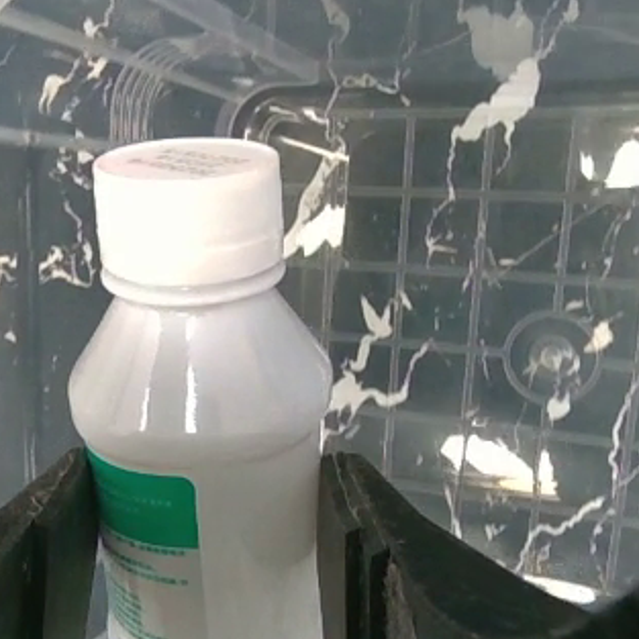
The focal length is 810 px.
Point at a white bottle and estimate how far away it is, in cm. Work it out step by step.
Position in the image: (199, 382)
Endpoints: (76, 424), (319, 424)
Size in pixels = 319 - 76 = 243 px
Real size ~ 3.9 cm
Distance = focal length * real size / size in pixels = 810 * 3.9 / 243 = 13.0 cm
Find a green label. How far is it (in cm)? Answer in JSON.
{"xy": [148, 509], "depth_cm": 12.7}
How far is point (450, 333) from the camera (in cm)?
23.3
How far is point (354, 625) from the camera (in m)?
0.111
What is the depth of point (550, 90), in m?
0.211
